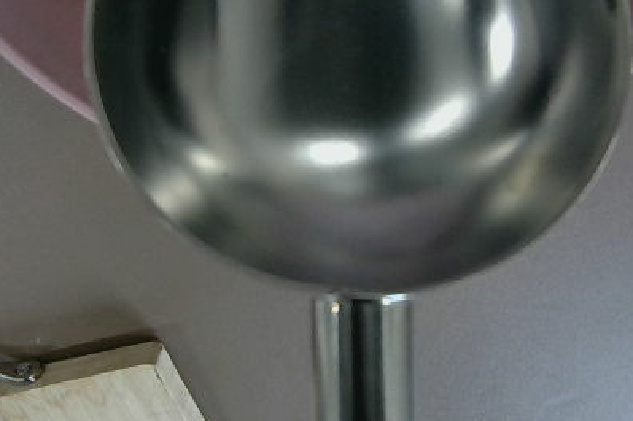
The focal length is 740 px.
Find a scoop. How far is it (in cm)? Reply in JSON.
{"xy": [360, 13], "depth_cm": 10.2}
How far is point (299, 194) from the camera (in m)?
0.108
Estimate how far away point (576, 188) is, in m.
0.119
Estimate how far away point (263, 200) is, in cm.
11.0
